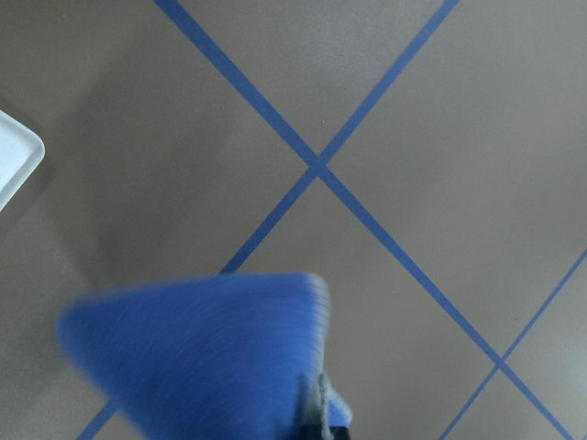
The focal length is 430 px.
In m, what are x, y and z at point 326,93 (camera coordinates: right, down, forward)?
(0.023, -0.093, 0.307)

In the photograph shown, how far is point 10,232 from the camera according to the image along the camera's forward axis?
24.1cm

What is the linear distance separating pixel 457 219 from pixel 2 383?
1.271 ft

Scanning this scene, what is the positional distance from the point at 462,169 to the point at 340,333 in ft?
0.622

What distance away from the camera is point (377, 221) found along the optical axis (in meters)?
0.368

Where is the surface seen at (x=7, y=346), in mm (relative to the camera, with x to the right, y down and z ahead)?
(-175, 76, 260)

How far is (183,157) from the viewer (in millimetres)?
274

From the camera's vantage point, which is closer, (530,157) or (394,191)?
(394,191)

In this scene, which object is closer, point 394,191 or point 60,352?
point 60,352

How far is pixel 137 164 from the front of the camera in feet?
0.860

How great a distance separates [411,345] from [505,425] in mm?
285

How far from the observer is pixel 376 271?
387 mm

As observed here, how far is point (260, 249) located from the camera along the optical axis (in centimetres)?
32.2

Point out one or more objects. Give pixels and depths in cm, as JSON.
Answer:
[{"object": "towel", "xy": [203, 358], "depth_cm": 16.4}]

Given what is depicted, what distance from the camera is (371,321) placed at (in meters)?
0.404

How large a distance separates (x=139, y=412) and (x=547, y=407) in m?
0.690

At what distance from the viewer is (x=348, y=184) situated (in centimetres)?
34.2

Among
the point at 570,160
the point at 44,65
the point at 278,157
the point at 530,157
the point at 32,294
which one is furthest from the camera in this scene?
the point at 570,160
